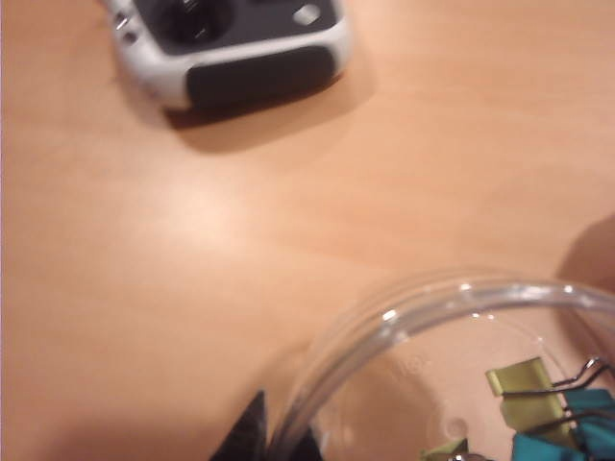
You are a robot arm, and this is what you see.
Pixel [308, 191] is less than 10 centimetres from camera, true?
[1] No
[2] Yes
1

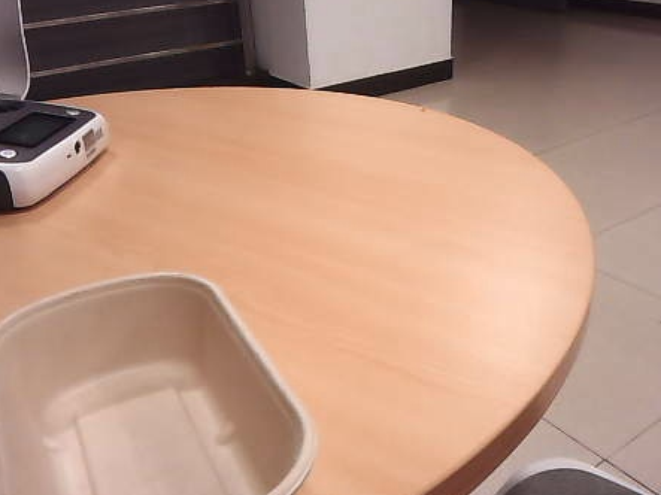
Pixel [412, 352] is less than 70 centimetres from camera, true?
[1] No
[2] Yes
2

